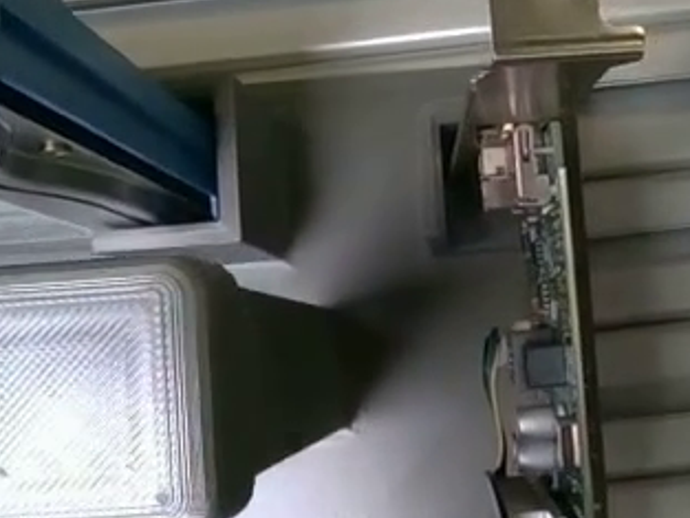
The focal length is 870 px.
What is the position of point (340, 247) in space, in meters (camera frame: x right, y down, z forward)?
(-0.001, -0.003, 0.231)

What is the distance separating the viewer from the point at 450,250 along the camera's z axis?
218 mm

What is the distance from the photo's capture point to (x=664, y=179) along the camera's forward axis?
22.2cm

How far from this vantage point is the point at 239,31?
24.7cm

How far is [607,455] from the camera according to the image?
21.8cm

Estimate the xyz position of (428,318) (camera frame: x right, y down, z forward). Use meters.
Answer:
(0.022, 0.016, 0.225)

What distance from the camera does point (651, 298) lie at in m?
0.220

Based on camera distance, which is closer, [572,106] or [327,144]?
[572,106]

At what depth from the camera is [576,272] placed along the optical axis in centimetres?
14.2

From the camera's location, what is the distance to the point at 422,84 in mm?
232

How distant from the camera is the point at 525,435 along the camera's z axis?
15.0 centimetres

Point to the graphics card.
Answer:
[545,358]

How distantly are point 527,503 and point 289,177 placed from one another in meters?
0.117

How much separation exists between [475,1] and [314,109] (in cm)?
5.3

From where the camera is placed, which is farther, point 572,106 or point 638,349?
point 638,349

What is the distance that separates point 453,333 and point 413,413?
0.075 feet

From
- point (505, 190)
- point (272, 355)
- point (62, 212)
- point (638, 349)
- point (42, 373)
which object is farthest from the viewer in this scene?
point (638, 349)

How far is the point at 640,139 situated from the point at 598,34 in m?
0.129
